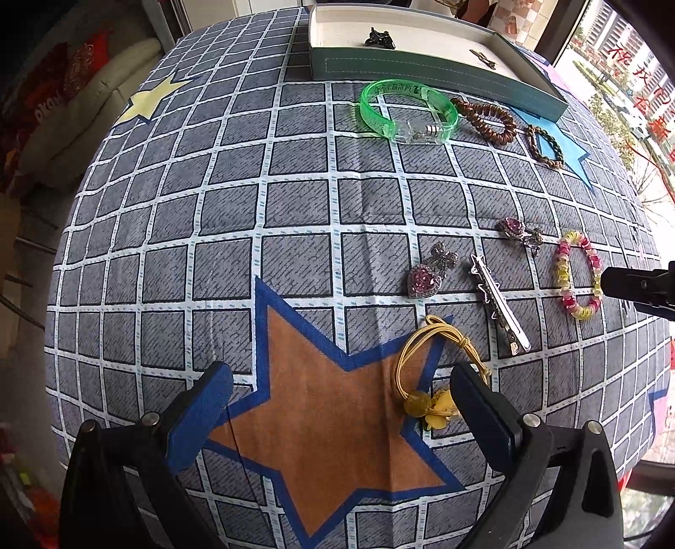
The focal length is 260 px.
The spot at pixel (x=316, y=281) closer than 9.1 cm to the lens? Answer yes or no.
No
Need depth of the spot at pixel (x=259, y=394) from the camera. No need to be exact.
Around 12 cm
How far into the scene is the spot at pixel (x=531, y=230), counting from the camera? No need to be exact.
Around 13 cm
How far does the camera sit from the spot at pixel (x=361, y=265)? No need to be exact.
Around 14 cm
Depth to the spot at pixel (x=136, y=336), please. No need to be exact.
Around 12 cm
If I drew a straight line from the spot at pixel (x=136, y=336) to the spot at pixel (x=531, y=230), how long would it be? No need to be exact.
Around 26 cm
